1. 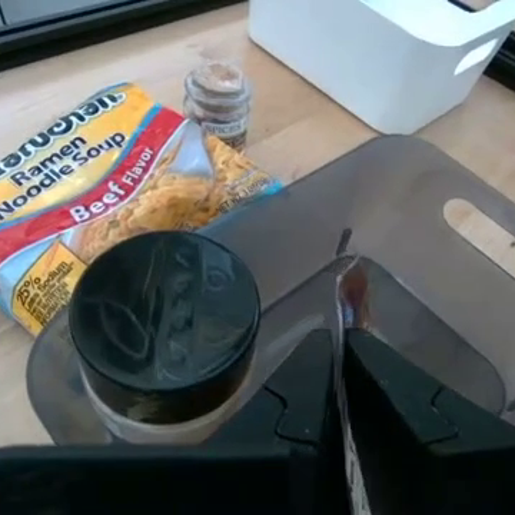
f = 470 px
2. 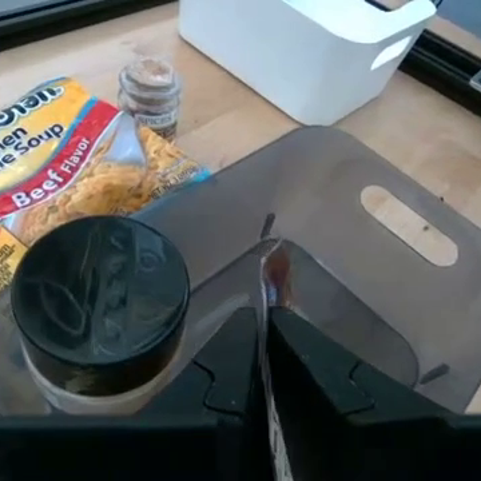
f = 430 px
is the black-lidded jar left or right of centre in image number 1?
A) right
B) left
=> B
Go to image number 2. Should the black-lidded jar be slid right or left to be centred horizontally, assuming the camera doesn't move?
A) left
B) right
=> B
